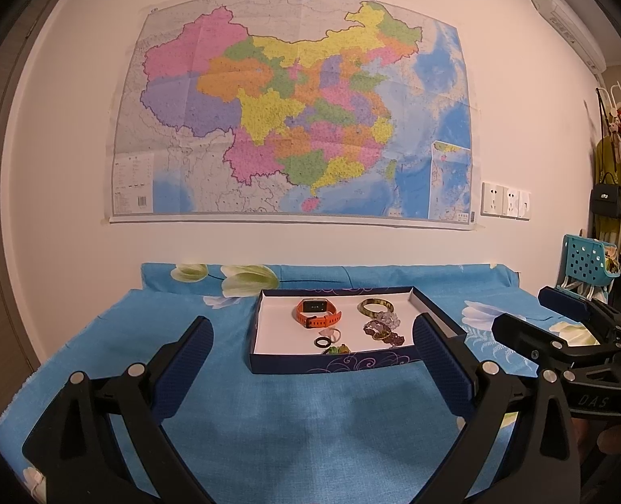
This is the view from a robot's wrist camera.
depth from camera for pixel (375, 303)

18.0 inches.

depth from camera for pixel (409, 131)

18.8 inches.

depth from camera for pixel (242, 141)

18.1 inches.

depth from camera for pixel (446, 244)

21.8 inches.

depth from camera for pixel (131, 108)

16.1 inches.

